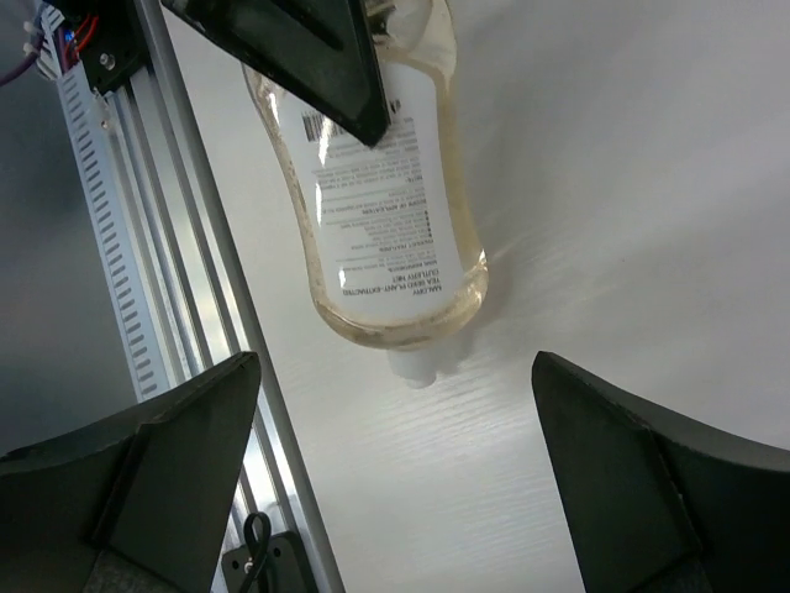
Fingertips to the bottle at (393, 252): how far? Answer in a sentence.
=> Measured at the fingertips, my distance to the bottle at (393, 252) is 0.065 m.
